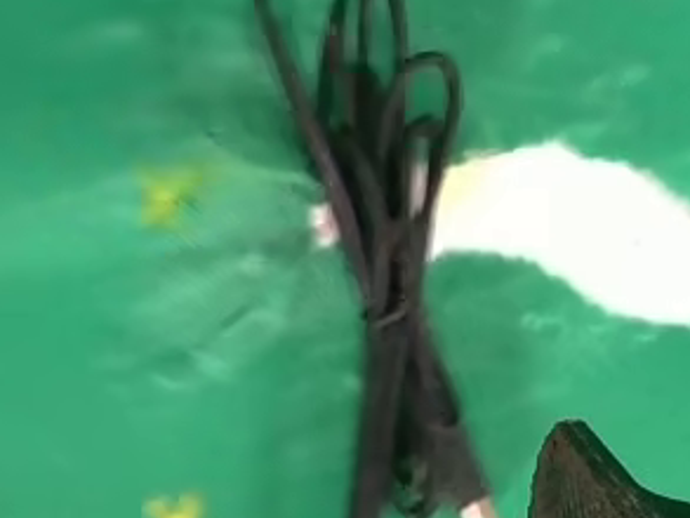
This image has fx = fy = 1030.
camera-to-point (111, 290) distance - 208 mm
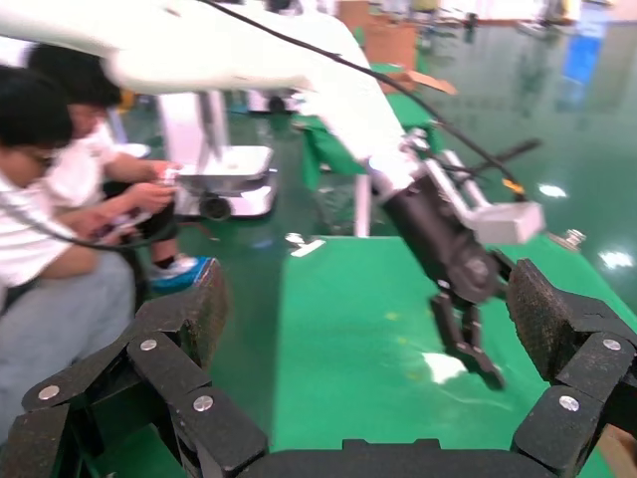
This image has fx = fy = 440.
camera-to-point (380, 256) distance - 846 mm
